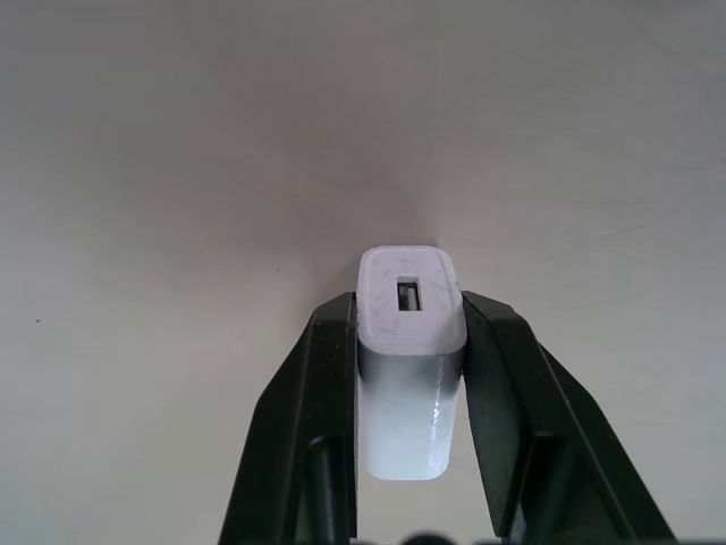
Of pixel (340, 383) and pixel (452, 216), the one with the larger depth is pixel (452, 216).
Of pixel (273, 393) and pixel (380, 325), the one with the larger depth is pixel (380, 325).
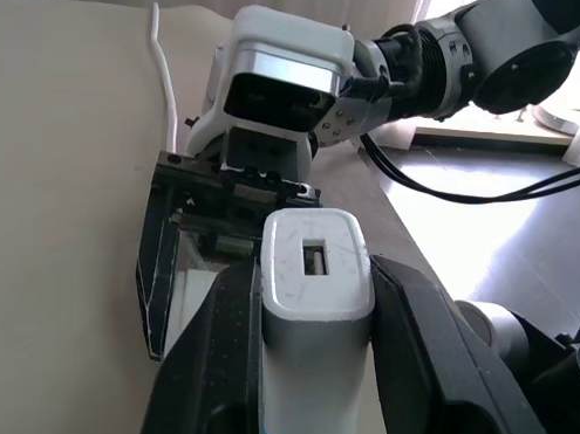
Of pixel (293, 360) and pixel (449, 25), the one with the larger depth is pixel (449, 25).
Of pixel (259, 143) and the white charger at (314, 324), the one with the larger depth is pixel (259, 143).
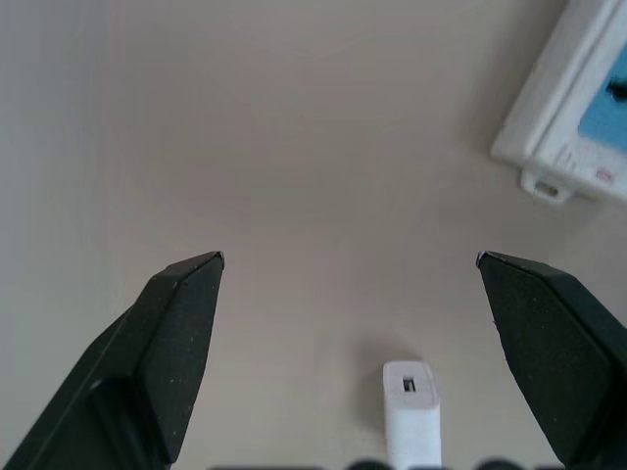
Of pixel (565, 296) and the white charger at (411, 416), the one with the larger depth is the white charger at (411, 416).
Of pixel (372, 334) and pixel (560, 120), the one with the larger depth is pixel (372, 334).
